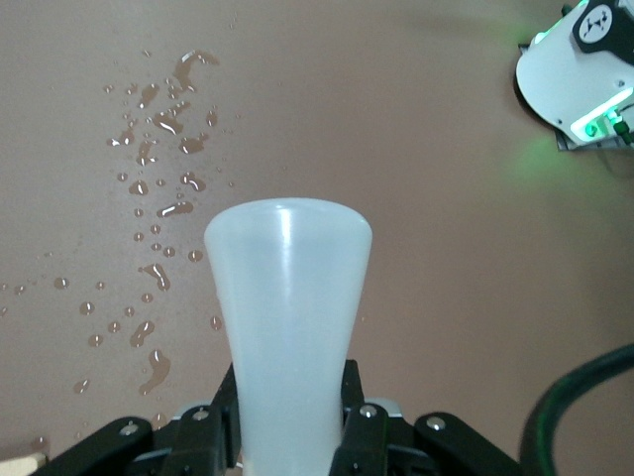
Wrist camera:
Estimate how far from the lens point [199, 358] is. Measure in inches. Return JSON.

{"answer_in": 13.3}

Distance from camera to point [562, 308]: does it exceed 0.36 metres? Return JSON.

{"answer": true}

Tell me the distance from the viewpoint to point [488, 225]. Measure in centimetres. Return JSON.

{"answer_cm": 46.4}

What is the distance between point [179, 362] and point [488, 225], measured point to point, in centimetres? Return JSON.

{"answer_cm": 37.4}

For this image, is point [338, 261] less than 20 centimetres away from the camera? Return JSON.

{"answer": true}

